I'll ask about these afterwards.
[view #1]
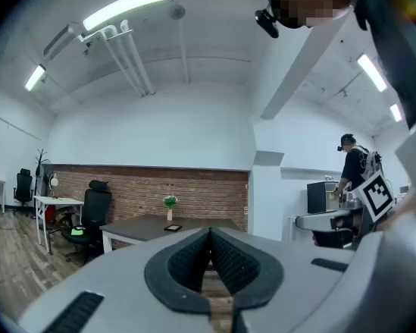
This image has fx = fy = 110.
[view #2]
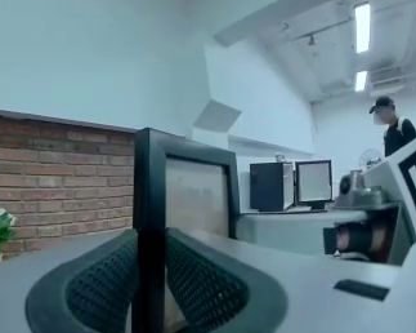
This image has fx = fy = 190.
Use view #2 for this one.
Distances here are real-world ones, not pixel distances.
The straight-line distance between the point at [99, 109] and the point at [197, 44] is 0.80 meters.
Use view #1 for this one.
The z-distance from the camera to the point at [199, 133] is 1.60 meters.
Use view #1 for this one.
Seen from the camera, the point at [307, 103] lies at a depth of 1.86 meters.
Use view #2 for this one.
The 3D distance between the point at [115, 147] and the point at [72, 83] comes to 0.43 meters.
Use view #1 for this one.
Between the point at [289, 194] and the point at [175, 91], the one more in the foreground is the point at [289, 194].
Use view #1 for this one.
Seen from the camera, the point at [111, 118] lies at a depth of 1.69 meters.
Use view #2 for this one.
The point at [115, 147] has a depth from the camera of 0.99 meters.
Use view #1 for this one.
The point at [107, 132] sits 1.61 meters from the camera.
